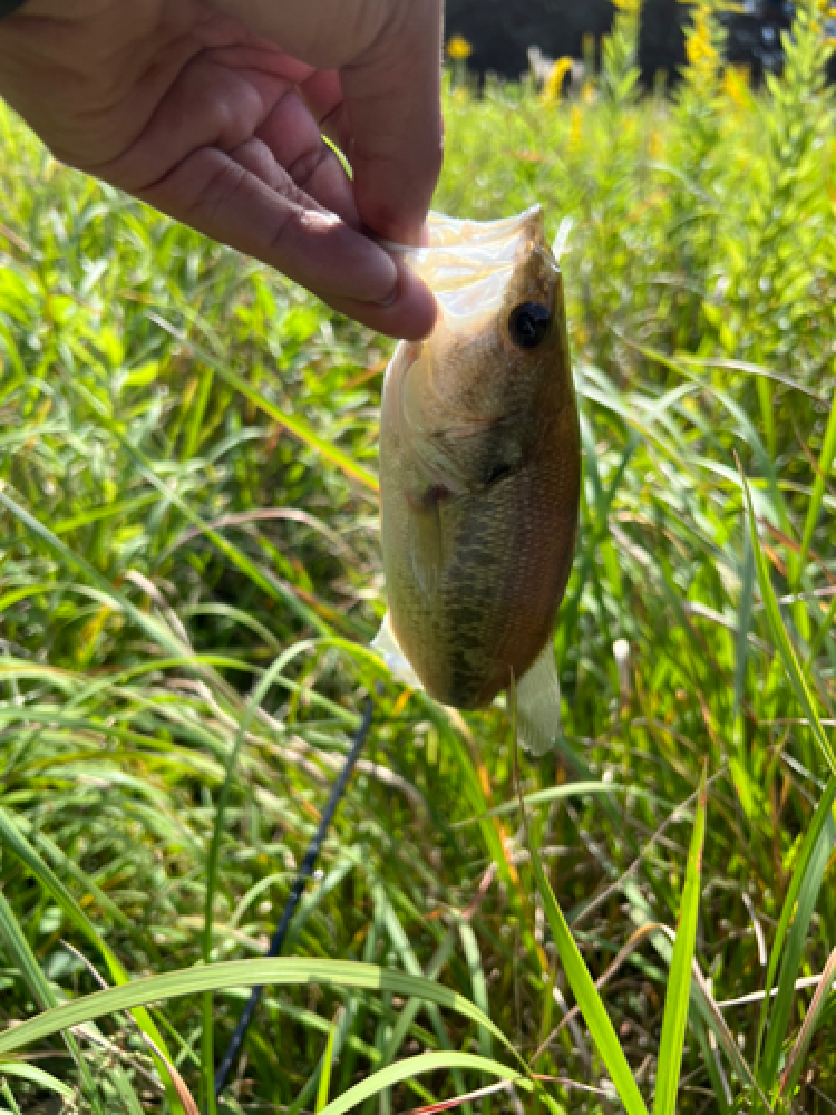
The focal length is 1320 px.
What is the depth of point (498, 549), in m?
0.54
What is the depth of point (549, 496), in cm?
53.9
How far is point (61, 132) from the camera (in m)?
0.57
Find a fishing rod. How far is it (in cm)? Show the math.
Position in the image: (295, 899)
Opposite edges: (215, 1096), (371, 699)
Size in the image = √((371 − 215)² + (1096 − 699)²) = 427 px
True size ≈ 20.0 cm
Depth = focal length × true size / size in the image = 1320 × 20.0 / 427 = 61.8 cm
